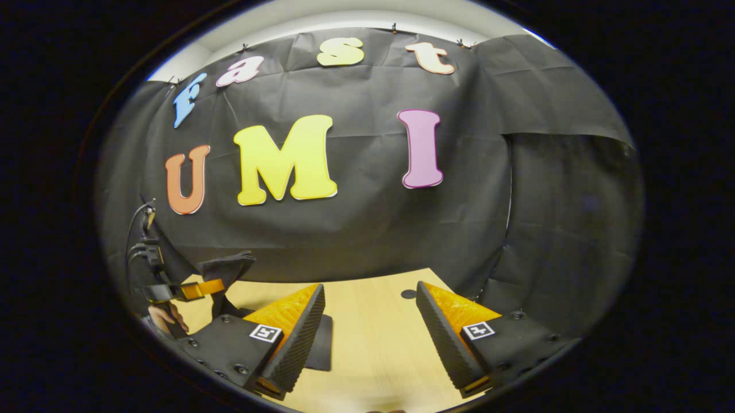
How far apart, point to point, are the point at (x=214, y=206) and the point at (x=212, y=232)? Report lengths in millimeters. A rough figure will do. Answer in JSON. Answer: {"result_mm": 129}
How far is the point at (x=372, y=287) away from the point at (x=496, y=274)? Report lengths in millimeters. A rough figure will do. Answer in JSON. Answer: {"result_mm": 686}
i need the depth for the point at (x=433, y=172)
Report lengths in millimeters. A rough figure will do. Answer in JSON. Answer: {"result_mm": 641}
